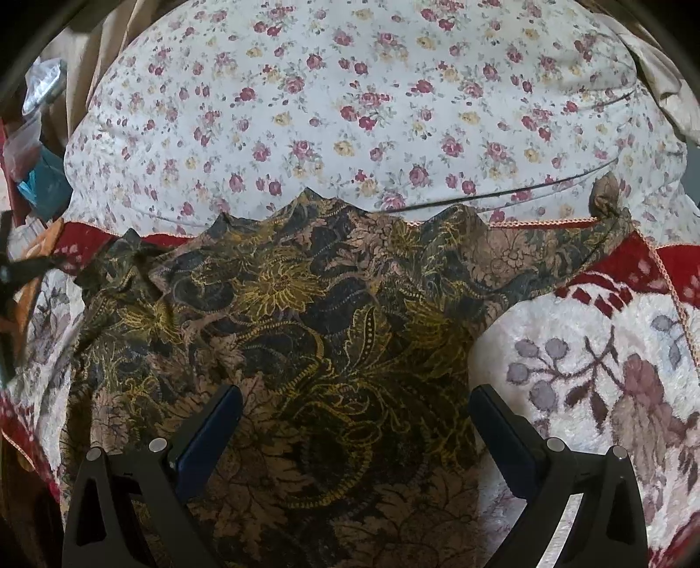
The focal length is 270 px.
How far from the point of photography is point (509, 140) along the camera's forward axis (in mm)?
267

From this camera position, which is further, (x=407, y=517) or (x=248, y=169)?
(x=248, y=169)

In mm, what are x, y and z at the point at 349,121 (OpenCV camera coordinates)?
(-3, -250, 295)

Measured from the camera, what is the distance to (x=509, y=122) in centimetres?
26.1

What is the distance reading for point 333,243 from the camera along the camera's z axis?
0.989 ft

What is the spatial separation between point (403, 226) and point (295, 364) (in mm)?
203

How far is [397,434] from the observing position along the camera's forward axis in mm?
154

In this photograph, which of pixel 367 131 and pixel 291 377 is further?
pixel 367 131

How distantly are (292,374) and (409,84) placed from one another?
1.278 feet

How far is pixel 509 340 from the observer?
8.22 inches

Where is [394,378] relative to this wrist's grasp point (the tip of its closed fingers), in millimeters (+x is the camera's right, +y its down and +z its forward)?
(28, 11, 50)

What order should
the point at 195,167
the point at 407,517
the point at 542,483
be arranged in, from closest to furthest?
the point at 542,483 → the point at 407,517 → the point at 195,167

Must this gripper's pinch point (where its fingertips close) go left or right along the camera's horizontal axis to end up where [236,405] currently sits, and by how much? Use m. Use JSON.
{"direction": "left", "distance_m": 0.049}

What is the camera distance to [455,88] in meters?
0.264

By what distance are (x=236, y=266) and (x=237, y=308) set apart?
0.230 ft

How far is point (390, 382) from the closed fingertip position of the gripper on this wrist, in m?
0.056

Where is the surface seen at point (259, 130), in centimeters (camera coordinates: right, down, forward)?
(-13.3, -25.8, 31.1)

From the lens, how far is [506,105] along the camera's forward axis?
0.842 feet

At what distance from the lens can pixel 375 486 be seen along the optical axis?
0.134 metres

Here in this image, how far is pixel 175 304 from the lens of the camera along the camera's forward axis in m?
0.234

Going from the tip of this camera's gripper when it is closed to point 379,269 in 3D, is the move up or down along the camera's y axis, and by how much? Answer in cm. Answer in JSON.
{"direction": "up", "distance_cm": 7.4}

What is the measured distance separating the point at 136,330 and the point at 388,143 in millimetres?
369

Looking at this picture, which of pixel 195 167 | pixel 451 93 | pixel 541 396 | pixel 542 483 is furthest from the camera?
pixel 195 167

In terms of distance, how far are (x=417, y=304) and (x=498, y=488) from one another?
0.519ft

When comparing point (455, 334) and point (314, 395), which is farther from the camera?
point (455, 334)

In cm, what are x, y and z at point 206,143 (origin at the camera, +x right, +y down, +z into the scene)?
(-23.3, -26.7, 32.6)

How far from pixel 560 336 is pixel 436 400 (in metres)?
0.148
